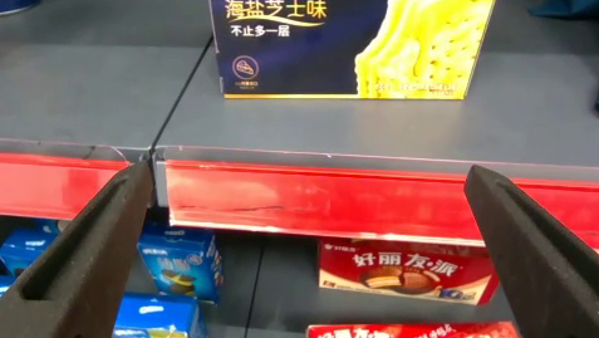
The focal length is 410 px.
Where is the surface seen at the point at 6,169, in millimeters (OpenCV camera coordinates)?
(-186, 0, 252)

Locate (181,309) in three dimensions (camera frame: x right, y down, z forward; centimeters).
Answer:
(-15.1, 18.0, 50.9)

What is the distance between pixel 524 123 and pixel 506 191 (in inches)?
8.34

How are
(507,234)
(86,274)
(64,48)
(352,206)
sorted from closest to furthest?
(86,274), (507,234), (352,206), (64,48)

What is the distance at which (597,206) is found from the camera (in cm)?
25.5

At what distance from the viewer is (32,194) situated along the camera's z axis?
0.261 m

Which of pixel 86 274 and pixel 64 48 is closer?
pixel 86 274

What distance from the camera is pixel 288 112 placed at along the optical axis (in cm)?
29.5

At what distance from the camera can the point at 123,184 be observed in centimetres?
10.5

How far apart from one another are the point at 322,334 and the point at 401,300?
0.184 meters

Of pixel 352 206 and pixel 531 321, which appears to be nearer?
pixel 531 321

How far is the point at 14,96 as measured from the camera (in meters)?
0.299

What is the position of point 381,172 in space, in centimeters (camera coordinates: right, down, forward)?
(5.0, 0.3, 25.5)

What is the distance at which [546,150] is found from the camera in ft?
0.889

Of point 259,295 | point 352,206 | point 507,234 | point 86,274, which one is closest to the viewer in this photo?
point 86,274

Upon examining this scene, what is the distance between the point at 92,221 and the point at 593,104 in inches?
13.82

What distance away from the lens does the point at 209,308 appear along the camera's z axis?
0.616 meters

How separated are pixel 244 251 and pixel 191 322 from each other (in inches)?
7.51

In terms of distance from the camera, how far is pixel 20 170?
0.826 feet

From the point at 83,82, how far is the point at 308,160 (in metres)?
0.190

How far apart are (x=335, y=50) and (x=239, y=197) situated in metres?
0.124

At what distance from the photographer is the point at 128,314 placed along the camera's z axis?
0.501 meters

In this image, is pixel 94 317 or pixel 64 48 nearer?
pixel 94 317
